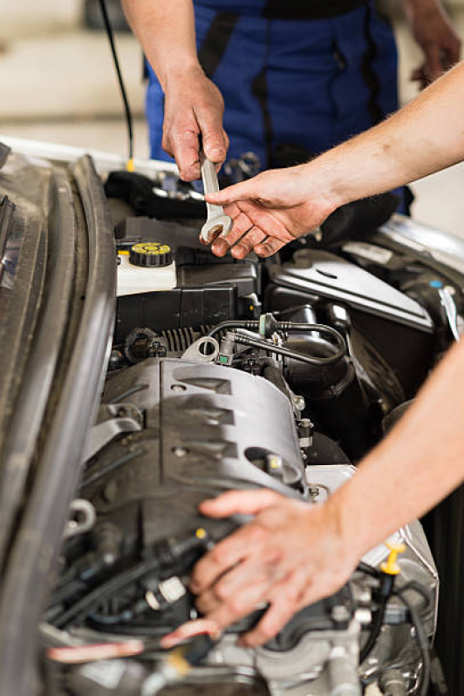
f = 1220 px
Give the depth of the brake fluid reservoir at [146, 269] relative to the camera. Measure in m.
Somewhere near 1.73 m.
Along its longest axis, how long is the yellow reservoir cap at [151, 254] in m?
Somewhere around 0.06 m.
Determine whether the brake fluid reservoir at [146, 269] is narrower than 0.2 m. Answer yes or no.
yes
So how far away from us is the yellow reservoir cap at [151, 254] in this picture in m?
1.73 m or so.
Checking: how far is the brake fluid reservoir at [146, 269] from the yellow reservoir cap at [151, 254] in m?
I get 0.02 m.
